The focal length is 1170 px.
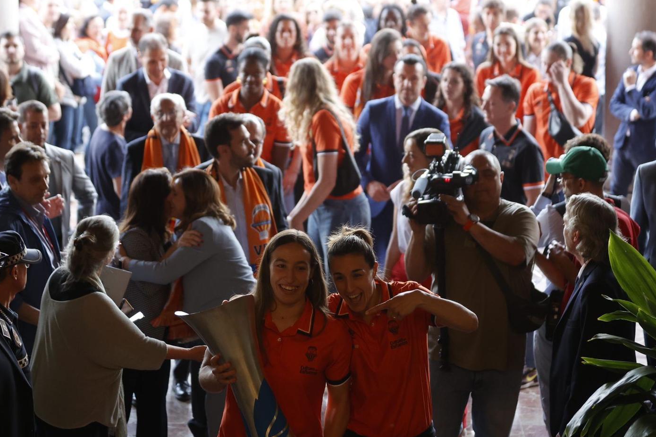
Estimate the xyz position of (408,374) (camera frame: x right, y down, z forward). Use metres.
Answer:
(0.28, 0.55, 4.15)

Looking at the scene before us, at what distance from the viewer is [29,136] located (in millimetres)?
6997

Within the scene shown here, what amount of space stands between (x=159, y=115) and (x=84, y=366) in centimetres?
295

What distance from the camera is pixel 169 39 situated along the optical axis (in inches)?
443

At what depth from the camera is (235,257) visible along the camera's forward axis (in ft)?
18.3

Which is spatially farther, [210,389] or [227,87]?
[227,87]

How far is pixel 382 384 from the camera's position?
4137 millimetres

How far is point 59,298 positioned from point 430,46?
24.4ft

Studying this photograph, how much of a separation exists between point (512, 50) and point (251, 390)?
6.66 meters

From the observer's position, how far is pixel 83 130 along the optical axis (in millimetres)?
14993

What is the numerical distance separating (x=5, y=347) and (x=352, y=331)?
124cm

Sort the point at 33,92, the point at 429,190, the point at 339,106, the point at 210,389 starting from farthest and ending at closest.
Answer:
the point at 33,92 → the point at 339,106 → the point at 429,190 → the point at 210,389

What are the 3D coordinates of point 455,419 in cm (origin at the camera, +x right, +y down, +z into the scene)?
(58, 92, 535)

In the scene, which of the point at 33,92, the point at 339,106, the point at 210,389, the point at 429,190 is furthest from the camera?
the point at 33,92

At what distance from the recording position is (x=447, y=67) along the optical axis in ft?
27.7

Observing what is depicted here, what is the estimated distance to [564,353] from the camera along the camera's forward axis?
4880 mm

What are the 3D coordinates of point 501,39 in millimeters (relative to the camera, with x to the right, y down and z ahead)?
(1471, -1519, 9970)

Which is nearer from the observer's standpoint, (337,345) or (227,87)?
(337,345)

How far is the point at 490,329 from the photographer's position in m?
5.21

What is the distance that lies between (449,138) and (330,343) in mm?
4284

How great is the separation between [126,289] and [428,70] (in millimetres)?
4767

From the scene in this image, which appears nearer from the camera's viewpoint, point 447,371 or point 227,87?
point 447,371

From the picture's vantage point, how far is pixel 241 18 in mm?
10162
